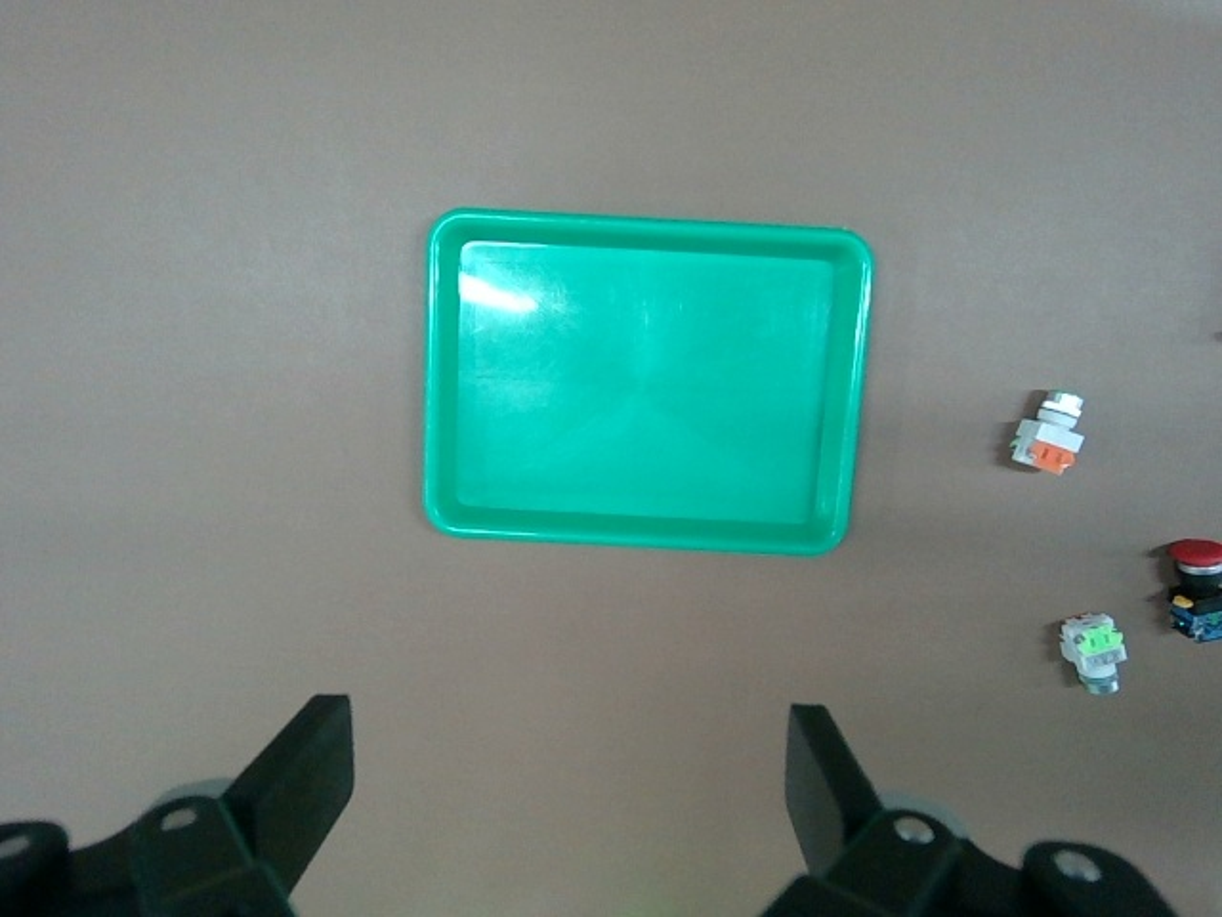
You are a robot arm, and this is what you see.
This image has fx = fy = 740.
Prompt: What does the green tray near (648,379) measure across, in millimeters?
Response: 340

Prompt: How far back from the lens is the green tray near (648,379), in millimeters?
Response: 594

